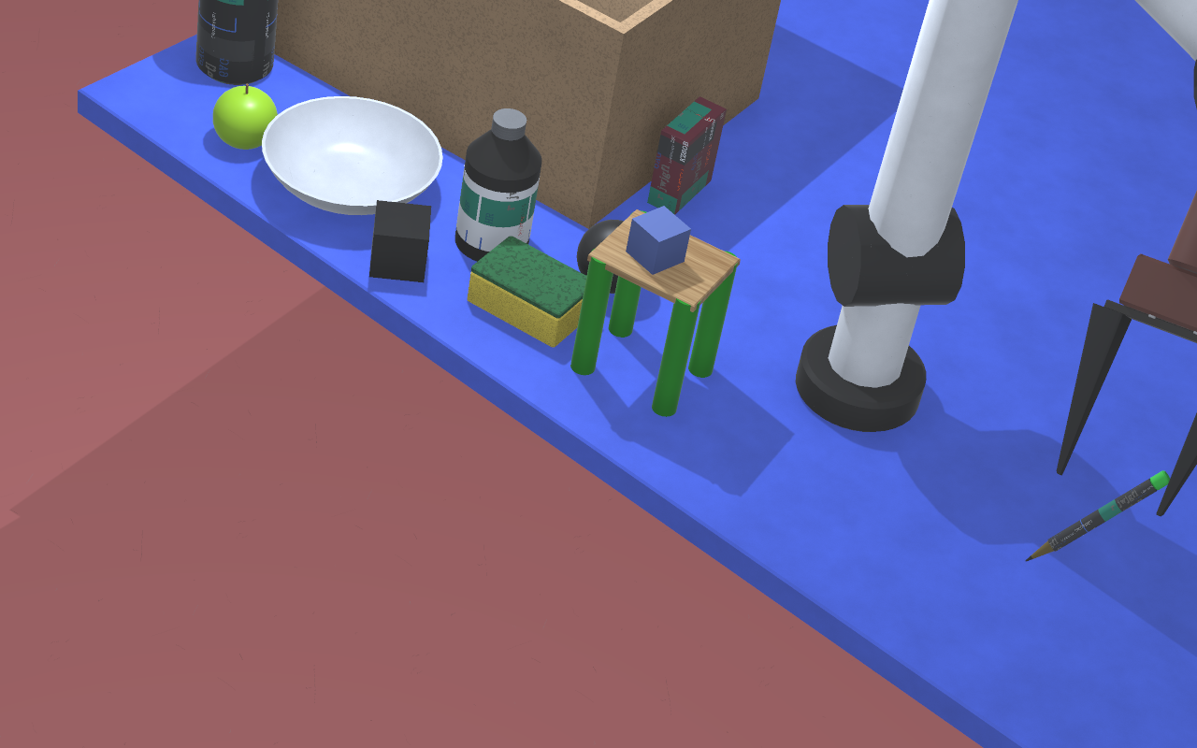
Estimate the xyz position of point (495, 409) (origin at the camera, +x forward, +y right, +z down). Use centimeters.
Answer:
(343.5, -14.0, 4.9)

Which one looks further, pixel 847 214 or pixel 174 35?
pixel 174 35

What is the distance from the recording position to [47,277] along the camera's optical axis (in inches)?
138.02

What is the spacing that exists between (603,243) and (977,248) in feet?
1.50

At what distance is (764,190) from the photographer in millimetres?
2459

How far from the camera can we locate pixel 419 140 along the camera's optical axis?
7.839 ft

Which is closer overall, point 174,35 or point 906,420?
point 906,420

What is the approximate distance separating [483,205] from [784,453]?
35.4 centimetres

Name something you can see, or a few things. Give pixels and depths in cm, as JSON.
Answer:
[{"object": "block", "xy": [400, 241], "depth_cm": 225.0}, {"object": "sponge", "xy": [528, 290], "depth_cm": 223.0}]

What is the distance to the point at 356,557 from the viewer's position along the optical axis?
319.3cm

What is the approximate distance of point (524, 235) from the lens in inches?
90.85

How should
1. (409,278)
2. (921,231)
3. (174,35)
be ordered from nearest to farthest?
(921,231) < (409,278) < (174,35)

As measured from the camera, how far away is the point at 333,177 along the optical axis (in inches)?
93.32

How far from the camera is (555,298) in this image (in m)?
2.23

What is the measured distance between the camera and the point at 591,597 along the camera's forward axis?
320.0 cm

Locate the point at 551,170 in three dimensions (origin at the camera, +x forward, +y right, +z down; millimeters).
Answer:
(2365, -44, -189)

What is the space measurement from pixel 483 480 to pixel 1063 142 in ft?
3.40

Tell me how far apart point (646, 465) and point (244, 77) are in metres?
0.61
